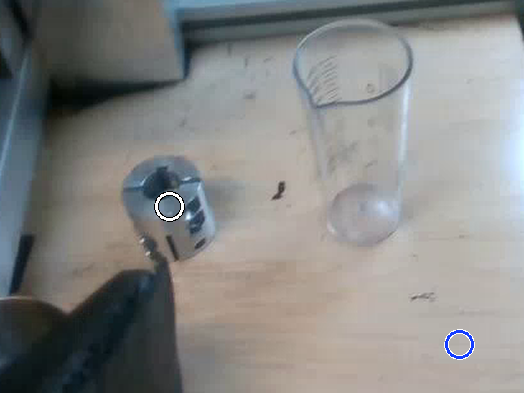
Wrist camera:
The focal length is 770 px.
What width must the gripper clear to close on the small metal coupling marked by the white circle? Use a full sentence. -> The true width of the small metal coupling marked by the white circle is 1.5 in.
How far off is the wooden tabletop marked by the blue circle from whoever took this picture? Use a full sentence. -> The distance between the camera and the wooden tabletop marked by the blue circle comes out to 15.0 in.
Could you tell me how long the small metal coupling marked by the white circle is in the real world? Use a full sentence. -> The longest measurement of the small metal coupling marked by the white circle is around 2.2 in.
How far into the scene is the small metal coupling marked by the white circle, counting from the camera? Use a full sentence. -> The small metal coupling marked by the white circle sits 15.5 in from the camera.
